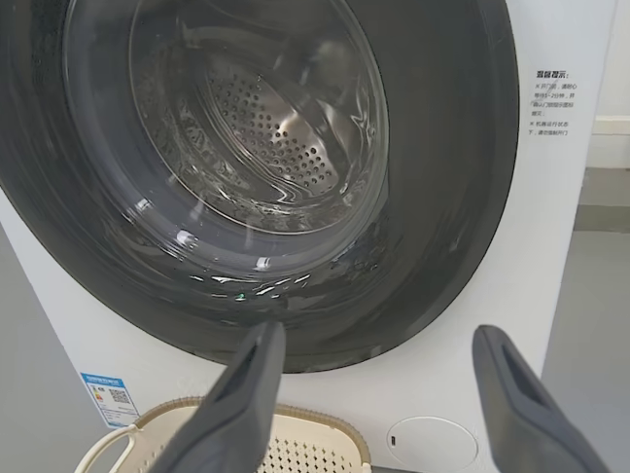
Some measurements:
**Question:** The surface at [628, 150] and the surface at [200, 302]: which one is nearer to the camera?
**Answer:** The surface at [200, 302]

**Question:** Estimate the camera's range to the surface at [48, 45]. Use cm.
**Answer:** 42.0 centimeters

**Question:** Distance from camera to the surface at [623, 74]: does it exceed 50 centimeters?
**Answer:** Yes

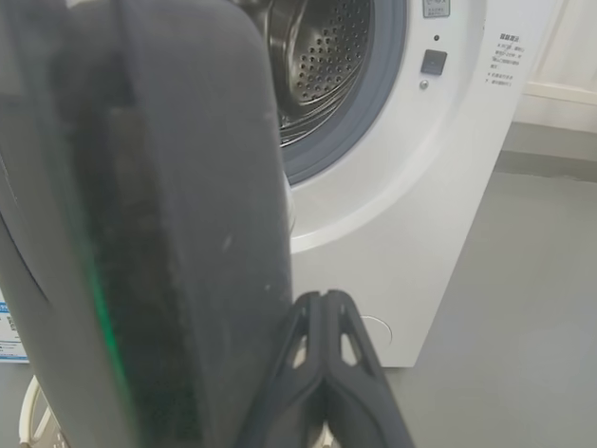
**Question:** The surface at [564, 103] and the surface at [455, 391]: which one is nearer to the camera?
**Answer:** The surface at [455, 391]

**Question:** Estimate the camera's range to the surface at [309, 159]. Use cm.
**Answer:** 50.2 centimeters

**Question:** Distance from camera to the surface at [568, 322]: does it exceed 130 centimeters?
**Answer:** No

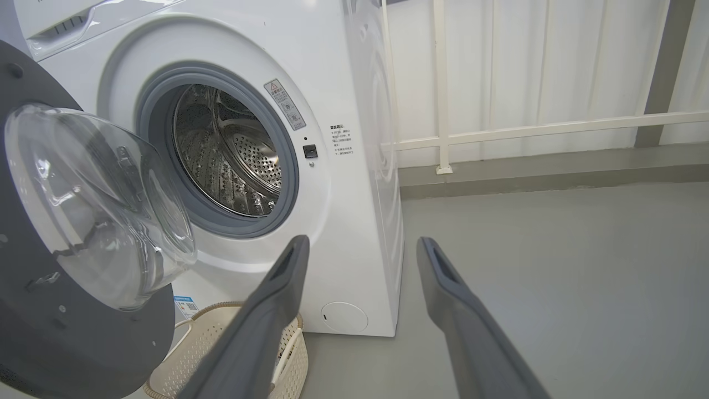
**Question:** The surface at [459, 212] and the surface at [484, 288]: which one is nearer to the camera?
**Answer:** The surface at [484, 288]

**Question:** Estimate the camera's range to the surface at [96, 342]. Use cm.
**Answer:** 24.0 centimeters

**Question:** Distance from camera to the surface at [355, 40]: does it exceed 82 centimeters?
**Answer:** No

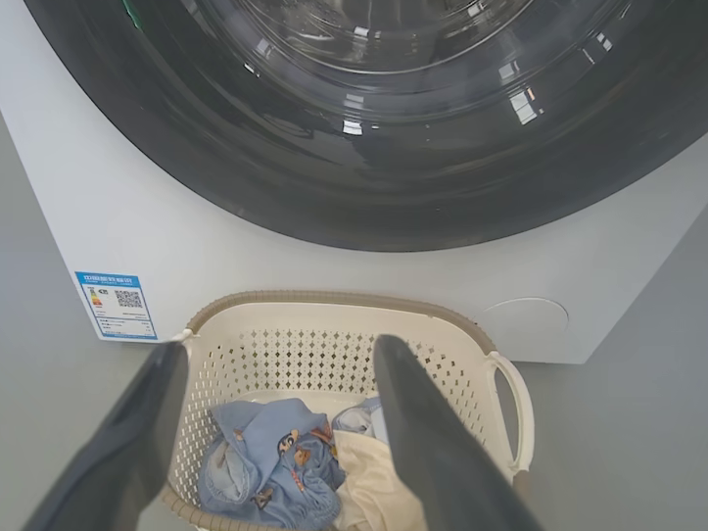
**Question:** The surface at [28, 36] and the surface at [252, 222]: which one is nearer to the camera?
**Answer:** The surface at [28, 36]

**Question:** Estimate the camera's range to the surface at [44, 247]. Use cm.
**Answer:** 65.4 centimeters

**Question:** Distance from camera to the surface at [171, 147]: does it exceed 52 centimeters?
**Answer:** No

